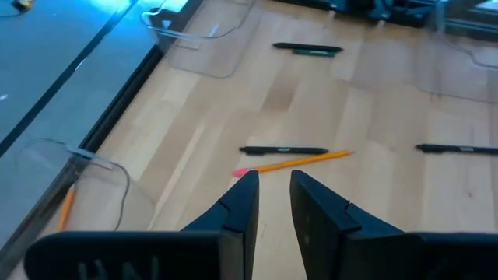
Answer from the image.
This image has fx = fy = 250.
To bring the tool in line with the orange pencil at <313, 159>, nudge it right.
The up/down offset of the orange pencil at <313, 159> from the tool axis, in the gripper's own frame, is 0.11 metres down.
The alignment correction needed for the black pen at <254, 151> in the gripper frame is 0.01 metres left and 0.10 metres down.
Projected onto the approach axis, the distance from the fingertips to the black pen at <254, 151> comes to 0.29 metres.
